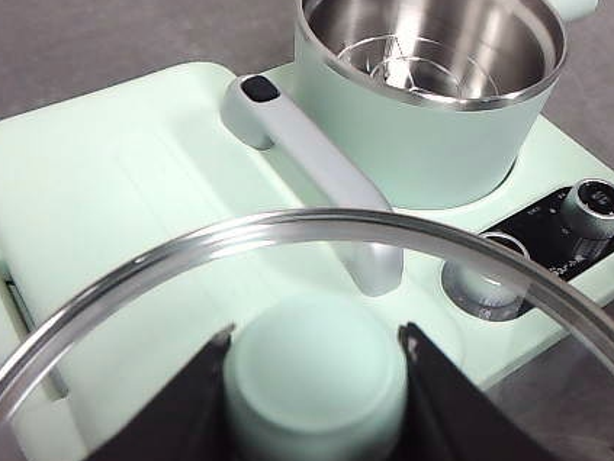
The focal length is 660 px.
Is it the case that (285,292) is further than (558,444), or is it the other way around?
(558,444)

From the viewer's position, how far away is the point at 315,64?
0.36 meters

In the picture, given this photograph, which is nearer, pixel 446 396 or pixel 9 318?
pixel 446 396

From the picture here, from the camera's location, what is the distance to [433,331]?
0.31 meters

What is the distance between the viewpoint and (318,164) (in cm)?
32.0

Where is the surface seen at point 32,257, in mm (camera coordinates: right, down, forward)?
(-129, 12, 315)

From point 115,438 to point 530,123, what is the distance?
0.34 meters

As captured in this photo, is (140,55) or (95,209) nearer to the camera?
(95,209)

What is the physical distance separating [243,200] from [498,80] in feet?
0.64

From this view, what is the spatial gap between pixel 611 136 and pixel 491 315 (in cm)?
27.7

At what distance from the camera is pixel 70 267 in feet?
1.02

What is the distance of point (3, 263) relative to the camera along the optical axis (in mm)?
322

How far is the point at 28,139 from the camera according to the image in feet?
1.18

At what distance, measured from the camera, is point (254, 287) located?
0.31 metres

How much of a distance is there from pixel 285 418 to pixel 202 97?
12.66 inches

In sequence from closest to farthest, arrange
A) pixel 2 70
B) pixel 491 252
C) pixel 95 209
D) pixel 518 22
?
pixel 491 252 < pixel 95 209 < pixel 518 22 < pixel 2 70

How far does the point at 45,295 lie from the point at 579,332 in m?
0.23

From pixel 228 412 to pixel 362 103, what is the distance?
0.868ft

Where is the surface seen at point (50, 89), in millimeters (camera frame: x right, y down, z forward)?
(-200, -111, 513)

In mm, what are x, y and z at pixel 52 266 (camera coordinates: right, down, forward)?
(-119, 16, 312)

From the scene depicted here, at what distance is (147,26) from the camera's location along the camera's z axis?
1.883ft

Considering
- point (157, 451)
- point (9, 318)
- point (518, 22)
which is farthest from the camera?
point (518, 22)

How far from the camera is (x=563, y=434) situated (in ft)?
1.18
